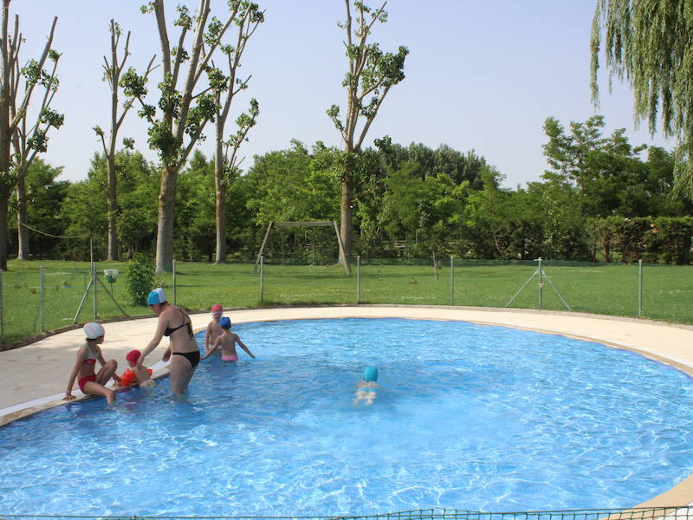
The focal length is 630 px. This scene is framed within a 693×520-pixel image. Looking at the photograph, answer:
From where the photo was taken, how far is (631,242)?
36730 mm

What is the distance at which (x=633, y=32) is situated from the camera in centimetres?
1639

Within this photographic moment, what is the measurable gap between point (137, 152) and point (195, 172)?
1266 centimetres

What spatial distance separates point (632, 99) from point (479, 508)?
13.9 meters

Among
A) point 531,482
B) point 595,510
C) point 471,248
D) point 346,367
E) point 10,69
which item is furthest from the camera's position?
point 471,248

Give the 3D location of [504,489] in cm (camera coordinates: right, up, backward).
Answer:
(163, -237, -649)

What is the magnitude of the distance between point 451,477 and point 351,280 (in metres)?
20.2

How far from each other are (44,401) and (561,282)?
21.8m

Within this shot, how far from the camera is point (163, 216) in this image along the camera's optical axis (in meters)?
28.5

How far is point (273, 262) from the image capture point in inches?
1289

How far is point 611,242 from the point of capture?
37431 millimetres

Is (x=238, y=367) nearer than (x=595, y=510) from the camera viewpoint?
No

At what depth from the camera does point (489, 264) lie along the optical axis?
2560 centimetres

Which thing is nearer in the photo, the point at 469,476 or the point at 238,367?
the point at 469,476

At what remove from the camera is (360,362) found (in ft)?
41.0

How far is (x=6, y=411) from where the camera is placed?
7.89 metres

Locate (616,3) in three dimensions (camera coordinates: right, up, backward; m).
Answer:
(7.22, 6.86, -16.90)

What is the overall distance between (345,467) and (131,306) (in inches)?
517

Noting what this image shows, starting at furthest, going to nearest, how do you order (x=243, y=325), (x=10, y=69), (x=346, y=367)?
(x=10, y=69) > (x=243, y=325) > (x=346, y=367)

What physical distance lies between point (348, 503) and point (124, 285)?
19909mm

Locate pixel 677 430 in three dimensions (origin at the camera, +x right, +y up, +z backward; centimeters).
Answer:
(433, -223, -827)

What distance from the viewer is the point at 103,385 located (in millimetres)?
8999

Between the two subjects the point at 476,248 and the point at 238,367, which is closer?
the point at 238,367
